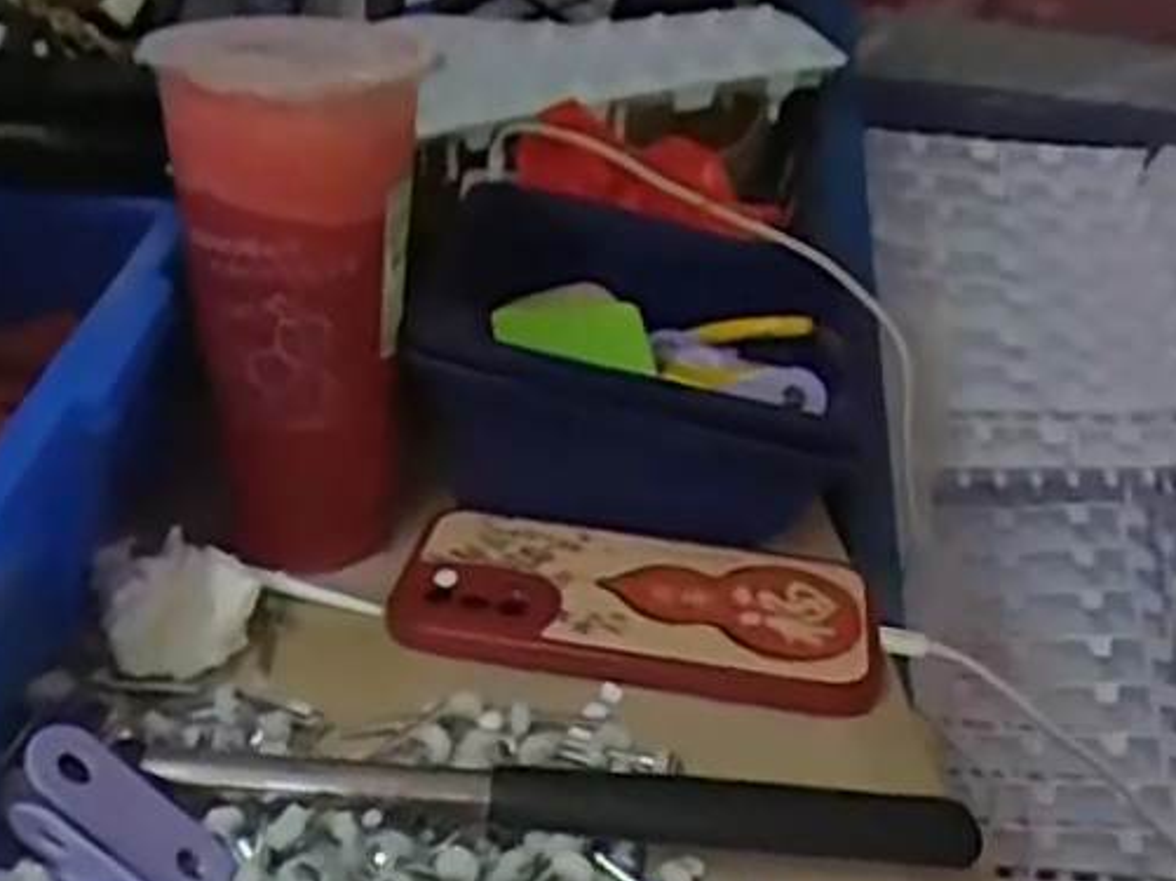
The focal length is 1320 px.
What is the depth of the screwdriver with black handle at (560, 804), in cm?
34.8
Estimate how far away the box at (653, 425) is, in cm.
50.6
